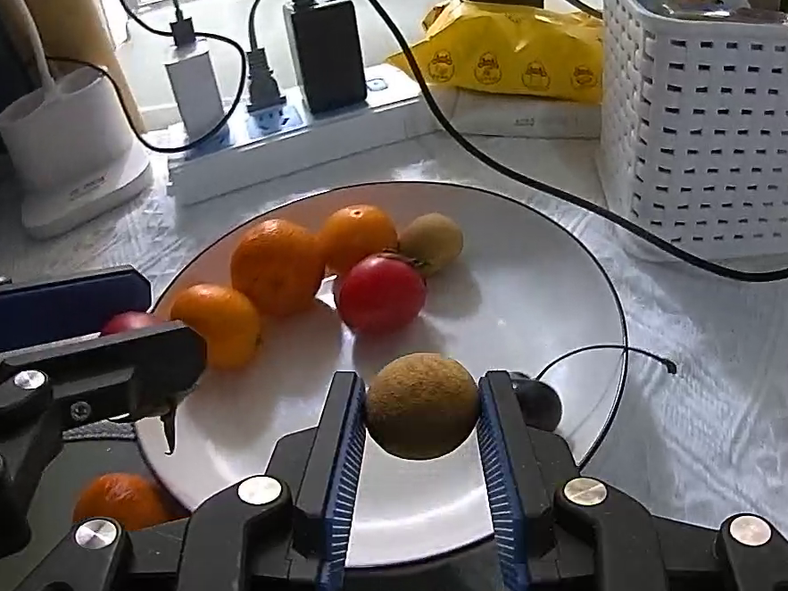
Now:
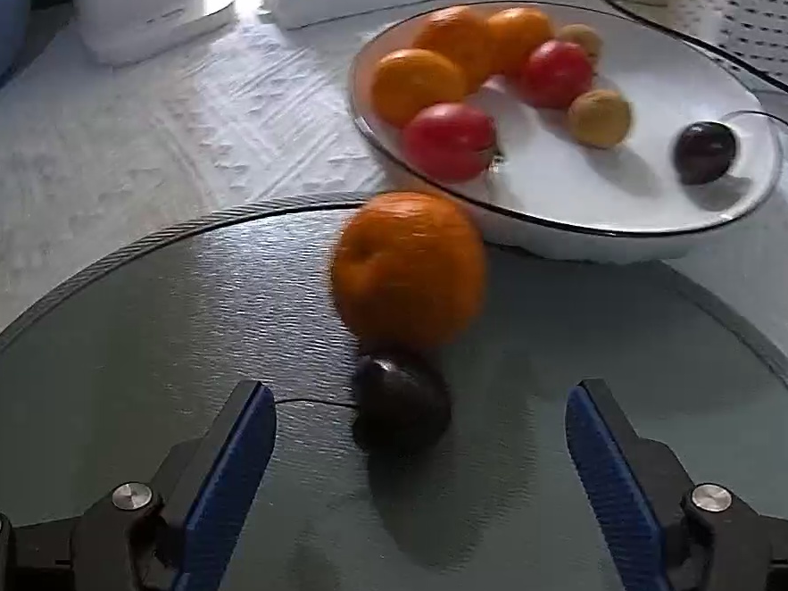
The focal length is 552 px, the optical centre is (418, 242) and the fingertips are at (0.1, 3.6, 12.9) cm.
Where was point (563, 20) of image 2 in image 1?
[417, 209]
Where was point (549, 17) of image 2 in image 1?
[395, 211]
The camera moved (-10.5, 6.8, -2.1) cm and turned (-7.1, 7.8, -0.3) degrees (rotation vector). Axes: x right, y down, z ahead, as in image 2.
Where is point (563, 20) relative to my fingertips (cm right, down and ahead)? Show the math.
Same point in image 1: (417, 209)
Lens distortion: noticeable, but triangulation still works here
With the camera's turn undone = (417, 209) rotated by (7.1, -7.8, 0.3) degrees = (341, 139)
Parallax in x = 341 - 563 = -222 px
Pixels from centre = 341 - 418 = -77 px
Depth = (focal length * move right - pixels from centre * move ahead) / parallax = (552 * (-10.5) - (-77) * (-2.1)) / (-222) = (-5796 - 161.7) / (-222) = -5957.7 / (-222) = 26.8 cm
Right of the camera ≈ 7.7 cm
Down from the camera ≈ -11.8 cm
From the fingertips = (right, down, depth) - fingertips = (7.7, -11.8, 26.8) - (0.1, 3.6, 12.9) = (7.6, -15.4, 13.9) cm
If I closed now, would that point be between the fingertips? no
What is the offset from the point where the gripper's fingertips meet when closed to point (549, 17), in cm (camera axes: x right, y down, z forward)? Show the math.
Same point in image 1: (395, 211)
Lens distortion: noticeable, but triangulation still works here
With the camera's turn undone = (395, 211) rotated by (7.1, -7.8, 0.3) degrees = (318, 140)
Parallax in x = 318 - 549 = -231 px
Pixels from centre = 318 - 418 = -100 px
Depth = (focal length * move right - pixels from centre * move ahead) / parallax = (552 * (-10.5) - (-100) * (-2.1)) / (-231) = (-5796 - 210) / (-231) = -6006 / (-231) = 26.0 cm
Right of the camera ≈ 6.7 cm
Down from the camera ≈ -11.5 cm
From the fingertips = (right, down, depth) - fingertips = (6.7, -11.5, 26.0) - (0.1, 3.6, 12.9) = (6.6, -15.1, 13.1) cm
If I closed now, would that point be between the fingertips? no
